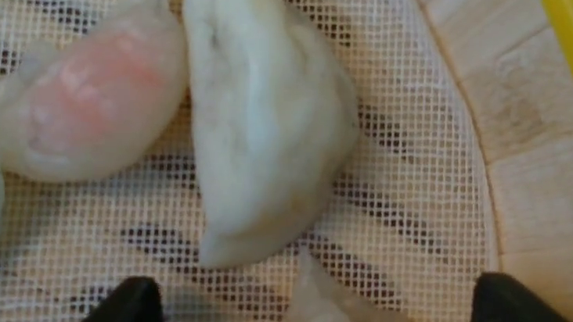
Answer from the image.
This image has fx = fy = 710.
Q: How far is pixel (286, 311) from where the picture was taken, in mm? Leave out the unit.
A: 132
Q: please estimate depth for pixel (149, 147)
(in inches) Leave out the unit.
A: 4.8
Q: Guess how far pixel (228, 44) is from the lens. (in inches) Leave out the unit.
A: 4.6
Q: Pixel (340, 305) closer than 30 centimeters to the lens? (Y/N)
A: Y
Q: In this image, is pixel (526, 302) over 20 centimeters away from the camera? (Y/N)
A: N
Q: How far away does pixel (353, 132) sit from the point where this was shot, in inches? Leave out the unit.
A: 5.0
